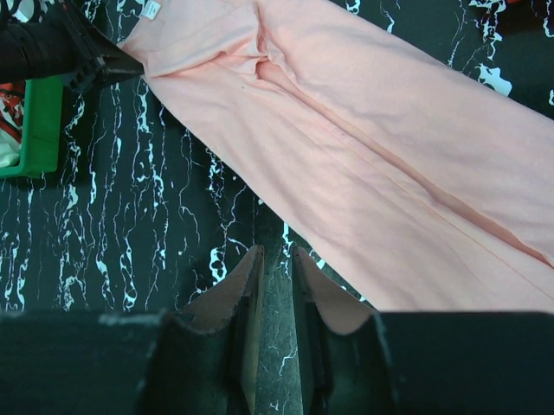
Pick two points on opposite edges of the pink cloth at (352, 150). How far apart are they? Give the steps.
Actual span ≈ 22.6 cm
Edge pixels: (305, 239), (409, 45)
Span in the image = √((409 − 305)² + (239 − 45)²) = 220 px
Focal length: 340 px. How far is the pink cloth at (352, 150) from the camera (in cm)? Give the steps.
Depth = focal length × actual span ÷ span in the image = 340 × 22.6 ÷ 220 = 34.9 cm
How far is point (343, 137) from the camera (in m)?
0.360
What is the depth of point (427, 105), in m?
0.329
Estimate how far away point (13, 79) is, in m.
0.366
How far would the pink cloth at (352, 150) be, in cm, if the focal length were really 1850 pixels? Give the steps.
Depth = focal length × actual span ÷ span in the image = 1850 × 22.6 ÷ 220 = 190.0 cm
